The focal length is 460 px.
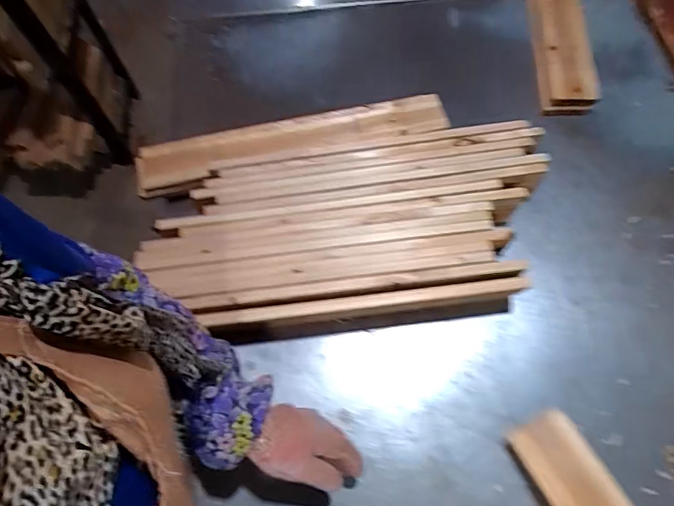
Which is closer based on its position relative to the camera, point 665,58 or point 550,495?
point 550,495

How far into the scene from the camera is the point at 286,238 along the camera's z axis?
64.9 cm

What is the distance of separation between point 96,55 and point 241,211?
1190mm

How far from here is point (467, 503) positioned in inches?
23.14

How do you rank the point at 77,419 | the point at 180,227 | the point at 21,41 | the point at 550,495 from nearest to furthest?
1. the point at 77,419
2. the point at 550,495
3. the point at 180,227
4. the point at 21,41

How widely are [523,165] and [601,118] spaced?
235 mm

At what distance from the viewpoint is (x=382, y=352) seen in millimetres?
677

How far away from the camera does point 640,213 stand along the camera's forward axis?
73.2 centimetres

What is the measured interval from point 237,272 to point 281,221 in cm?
9.5

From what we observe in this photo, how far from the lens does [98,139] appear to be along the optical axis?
1391 millimetres

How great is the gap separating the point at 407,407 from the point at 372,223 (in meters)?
0.261

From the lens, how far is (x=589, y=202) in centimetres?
74.6

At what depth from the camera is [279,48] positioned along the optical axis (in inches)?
35.83

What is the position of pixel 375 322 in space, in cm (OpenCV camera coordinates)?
(5.6, 10.1, 67.9)

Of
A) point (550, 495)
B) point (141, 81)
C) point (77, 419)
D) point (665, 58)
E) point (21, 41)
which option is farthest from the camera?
point (141, 81)

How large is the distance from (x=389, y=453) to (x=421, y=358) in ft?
0.449

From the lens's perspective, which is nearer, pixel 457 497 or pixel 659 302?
pixel 457 497

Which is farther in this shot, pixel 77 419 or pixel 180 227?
pixel 180 227

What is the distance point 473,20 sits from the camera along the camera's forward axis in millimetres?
877

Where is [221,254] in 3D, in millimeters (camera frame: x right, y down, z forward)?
(-158, 2, 639)

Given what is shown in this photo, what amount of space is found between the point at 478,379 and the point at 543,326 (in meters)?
0.129

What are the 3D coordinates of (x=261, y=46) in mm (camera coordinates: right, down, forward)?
(-149, -405, 910)

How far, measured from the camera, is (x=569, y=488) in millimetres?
553
